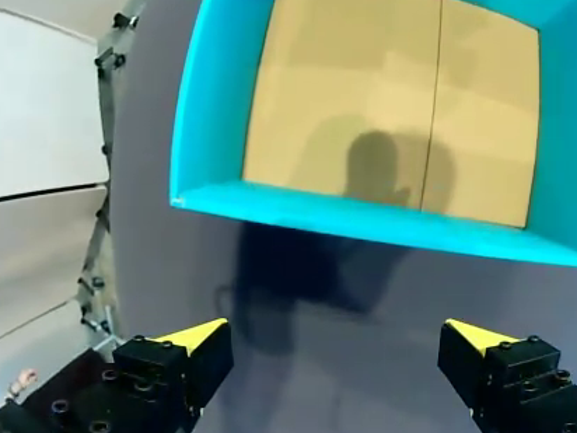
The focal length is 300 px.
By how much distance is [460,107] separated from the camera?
0.923ft

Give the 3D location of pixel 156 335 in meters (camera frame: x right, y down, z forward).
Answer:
(-0.233, 0.200, 0.444)

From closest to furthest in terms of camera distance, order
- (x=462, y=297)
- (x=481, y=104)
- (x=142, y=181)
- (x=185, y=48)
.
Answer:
(x=481, y=104) → (x=462, y=297) → (x=185, y=48) → (x=142, y=181)

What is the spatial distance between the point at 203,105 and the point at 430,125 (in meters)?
0.24

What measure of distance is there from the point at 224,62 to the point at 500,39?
1.078ft

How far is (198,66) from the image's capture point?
0.703ft

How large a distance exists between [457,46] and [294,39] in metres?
0.20

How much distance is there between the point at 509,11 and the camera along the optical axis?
22.6 centimetres

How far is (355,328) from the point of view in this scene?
35.6cm

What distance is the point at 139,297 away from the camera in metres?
0.44

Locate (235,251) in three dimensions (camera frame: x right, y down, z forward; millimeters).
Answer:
(-68, 45, 376)

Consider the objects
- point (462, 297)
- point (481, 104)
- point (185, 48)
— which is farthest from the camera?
point (185, 48)

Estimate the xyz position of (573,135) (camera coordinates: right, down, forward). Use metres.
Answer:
(0.283, -0.084, 0.186)

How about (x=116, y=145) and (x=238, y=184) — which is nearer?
(x=238, y=184)

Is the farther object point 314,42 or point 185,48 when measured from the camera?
point 185,48

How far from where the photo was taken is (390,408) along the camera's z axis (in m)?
0.37

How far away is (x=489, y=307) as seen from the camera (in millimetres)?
309

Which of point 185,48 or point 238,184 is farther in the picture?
point 185,48

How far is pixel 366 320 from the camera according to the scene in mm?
351

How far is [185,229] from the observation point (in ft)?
1.28

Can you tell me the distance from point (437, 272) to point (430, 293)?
2.9 centimetres

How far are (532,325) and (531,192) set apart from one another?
19.8cm

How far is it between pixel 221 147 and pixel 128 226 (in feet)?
0.79
